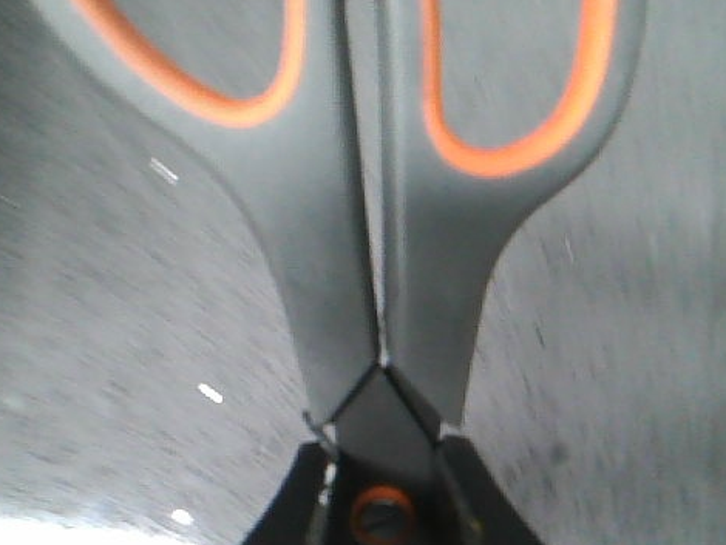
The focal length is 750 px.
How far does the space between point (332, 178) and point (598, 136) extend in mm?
31

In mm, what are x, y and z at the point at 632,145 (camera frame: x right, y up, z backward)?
(115, 54, -322)

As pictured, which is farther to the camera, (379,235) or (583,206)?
(583,206)

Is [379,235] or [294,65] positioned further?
[379,235]

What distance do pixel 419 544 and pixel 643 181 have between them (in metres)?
0.257

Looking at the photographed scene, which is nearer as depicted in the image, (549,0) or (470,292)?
(470,292)

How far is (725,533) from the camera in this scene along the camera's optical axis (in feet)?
0.956

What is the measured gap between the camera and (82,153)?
1.027 feet

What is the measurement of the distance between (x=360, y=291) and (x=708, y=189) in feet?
0.897

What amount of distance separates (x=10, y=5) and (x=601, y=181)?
0.846ft

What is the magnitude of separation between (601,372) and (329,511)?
23.0cm

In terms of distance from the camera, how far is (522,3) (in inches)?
13.16

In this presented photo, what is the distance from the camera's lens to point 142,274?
0.304m

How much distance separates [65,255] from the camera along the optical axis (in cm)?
30.4

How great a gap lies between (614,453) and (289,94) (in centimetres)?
25.3

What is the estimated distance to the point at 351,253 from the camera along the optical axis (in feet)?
0.296

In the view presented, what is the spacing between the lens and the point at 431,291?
93 mm

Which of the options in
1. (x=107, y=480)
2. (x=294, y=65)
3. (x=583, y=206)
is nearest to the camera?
(x=294, y=65)

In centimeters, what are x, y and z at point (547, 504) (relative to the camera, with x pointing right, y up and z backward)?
(7.2, -9.0, -29.1)

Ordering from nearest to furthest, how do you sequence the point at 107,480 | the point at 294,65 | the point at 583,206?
1. the point at 294,65
2. the point at 107,480
3. the point at 583,206

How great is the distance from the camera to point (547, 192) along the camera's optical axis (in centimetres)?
9.0

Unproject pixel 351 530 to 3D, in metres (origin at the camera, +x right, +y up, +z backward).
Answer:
(-0.002, -0.035, -0.102)

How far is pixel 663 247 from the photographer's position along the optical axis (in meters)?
0.314
